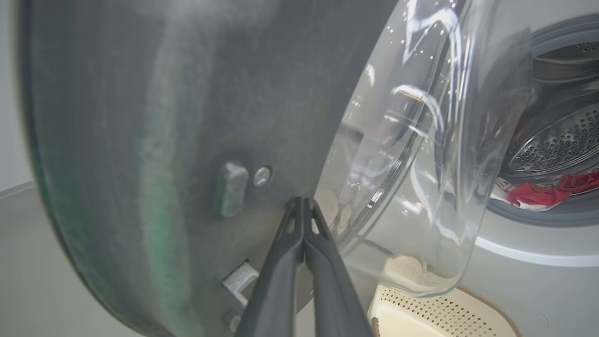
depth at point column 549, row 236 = 0.396 m.
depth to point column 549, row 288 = 0.421 m.
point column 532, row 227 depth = 0.408 m.
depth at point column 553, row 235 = 0.392 m.
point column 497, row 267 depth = 0.463 m.
